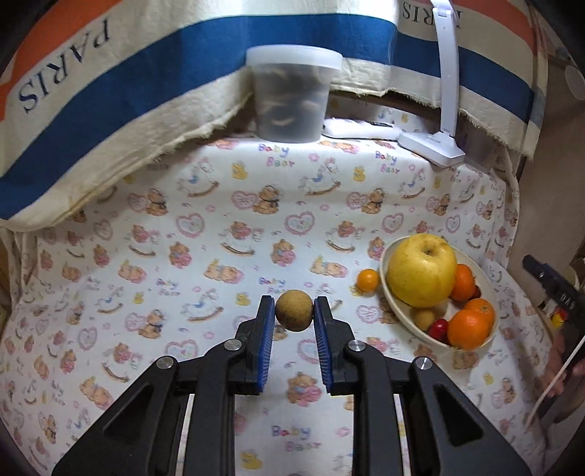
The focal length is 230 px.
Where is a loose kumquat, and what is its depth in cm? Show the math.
Pixel: (368, 280)
Edge pixels: (362, 292), (373, 269)
Size in the image = √((373 - 362)² + (292 - 269)²) = 25 px
Actual size ≈ 2.9 cm
Depth = focal length · actual size / size in the image = 230 · 2.9 / 25 = 26.7 cm
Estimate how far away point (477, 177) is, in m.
0.267
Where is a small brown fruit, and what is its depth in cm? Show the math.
Pixel: (294, 310)
Edge pixels: (294, 289), (294, 332)
Size in the image = 332 - 289 = 43 px
Actual size ≈ 2.4 cm
Depth = focal length · actual size / size in the image = 230 · 2.4 / 43 = 12.8 cm
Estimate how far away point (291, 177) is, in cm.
22.8
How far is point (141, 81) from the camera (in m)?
0.120
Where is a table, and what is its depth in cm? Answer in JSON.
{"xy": [219, 256], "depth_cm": 26.9}
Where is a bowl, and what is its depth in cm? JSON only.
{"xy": [388, 293], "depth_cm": 22.0}
